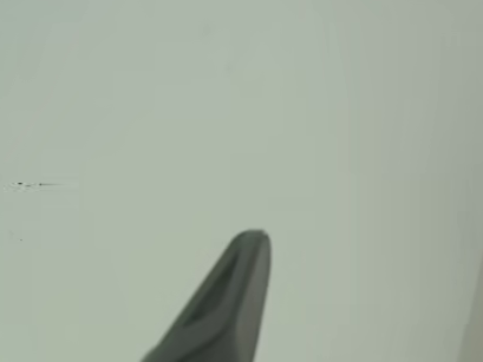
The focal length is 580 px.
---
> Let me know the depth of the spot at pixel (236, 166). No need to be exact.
Along the camera's viewing axis, the spot at pixel (236, 166) is 70 cm out.
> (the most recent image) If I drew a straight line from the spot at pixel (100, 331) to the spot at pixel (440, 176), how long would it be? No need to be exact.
The spot at pixel (100, 331) and the spot at pixel (440, 176) are 52 cm apart.
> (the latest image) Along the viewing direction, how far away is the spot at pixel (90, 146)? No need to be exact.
The camera is separated from the spot at pixel (90, 146) by 72 cm.
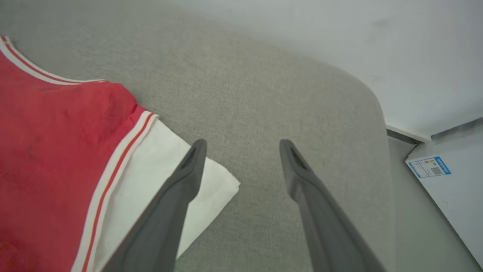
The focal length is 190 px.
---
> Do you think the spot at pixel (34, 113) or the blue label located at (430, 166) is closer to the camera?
The nearer to the camera, of the spot at pixel (34, 113) and the blue label located at (430, 166), is the spot at pixel (34, 113).
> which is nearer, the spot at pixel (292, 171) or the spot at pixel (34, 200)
The nearer to the camera, of the spot at pixel (292, 171) and the spot at pixel (34, 200), is the spot at pixel (292, 171).
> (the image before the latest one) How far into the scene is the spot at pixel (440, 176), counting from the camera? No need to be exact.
The scene depth at the spot at pixel (440, 176) is 66 cm.
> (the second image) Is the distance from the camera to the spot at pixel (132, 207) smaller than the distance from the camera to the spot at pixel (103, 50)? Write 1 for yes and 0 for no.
1
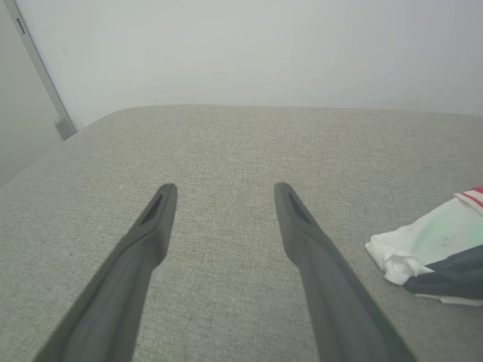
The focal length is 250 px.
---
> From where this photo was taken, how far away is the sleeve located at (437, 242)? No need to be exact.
The scene depth at the sleeve located at (437, 242) is 18 cm.
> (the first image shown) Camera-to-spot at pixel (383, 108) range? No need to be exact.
The scene depth at the spot at pixel (383, 108) is 64 cm.
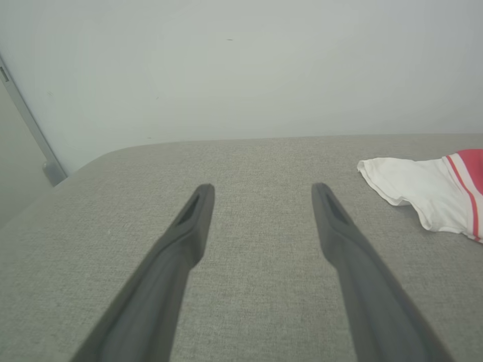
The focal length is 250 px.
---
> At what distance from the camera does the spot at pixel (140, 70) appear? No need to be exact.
Looking through the camera, the spot at pixel (140, 70) is about 63 cm away.
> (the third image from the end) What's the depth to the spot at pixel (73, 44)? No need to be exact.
The depth of the spot at pixel (73, 44) is 23 cm.
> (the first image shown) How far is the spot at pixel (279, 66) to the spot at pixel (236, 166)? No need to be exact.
From the spot at pixel (279, 66) to the spot at pixel (236, 166) it is 13 cm.
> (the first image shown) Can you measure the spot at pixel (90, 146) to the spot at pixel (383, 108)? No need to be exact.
Measured in 3D, the distance from the spot at pixel (90, 146) to the spot at pixel (383, 108) is 34 cm.
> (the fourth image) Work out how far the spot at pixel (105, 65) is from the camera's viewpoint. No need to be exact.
The scene depth at the spot at pixel (105, 65) is 64 cm.
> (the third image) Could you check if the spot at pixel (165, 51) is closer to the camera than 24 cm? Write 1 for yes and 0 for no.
0
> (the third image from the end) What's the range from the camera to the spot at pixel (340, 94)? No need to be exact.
Measured from the camera, the spot at pixel (340, 94) is 31 cm away.
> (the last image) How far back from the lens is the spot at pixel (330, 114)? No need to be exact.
The spot at pixel (330, 114) lies at roughly 60 cm from the camera.
